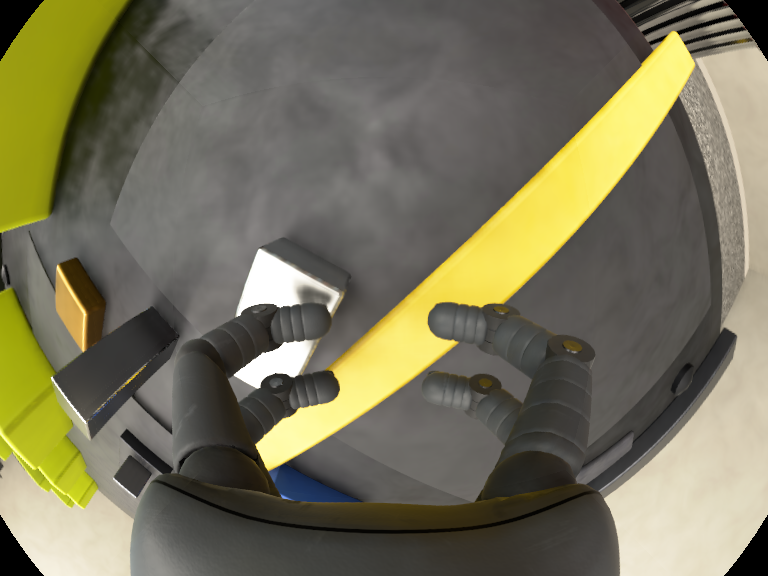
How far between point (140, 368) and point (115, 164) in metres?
0.18

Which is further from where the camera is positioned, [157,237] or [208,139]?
[157,237]

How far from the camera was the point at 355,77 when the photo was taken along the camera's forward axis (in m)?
0.12

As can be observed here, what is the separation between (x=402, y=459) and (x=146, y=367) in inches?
9.24

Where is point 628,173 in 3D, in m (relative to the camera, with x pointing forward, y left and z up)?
(0.129, -0.184, 0.086)

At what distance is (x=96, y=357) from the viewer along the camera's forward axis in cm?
10.3

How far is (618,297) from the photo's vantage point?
163 millimetres

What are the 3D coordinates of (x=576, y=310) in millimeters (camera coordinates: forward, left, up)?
(166, -145, -17)

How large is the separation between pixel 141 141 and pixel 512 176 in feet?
0.90

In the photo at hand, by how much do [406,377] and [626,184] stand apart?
0.22m

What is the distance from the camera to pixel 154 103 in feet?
0.39

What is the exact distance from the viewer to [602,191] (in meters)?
0.13

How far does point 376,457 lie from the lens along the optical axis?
0.22 m

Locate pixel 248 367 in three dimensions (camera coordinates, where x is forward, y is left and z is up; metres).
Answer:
(0.144, 0.082, -0.048)

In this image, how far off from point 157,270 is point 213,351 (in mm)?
152

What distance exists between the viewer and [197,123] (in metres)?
0.12

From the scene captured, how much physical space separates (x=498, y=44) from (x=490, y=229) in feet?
0.41

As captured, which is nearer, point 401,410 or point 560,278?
point 560,278

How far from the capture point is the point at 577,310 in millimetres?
166

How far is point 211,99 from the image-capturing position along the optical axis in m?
0.12

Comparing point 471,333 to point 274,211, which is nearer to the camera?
point 471,333
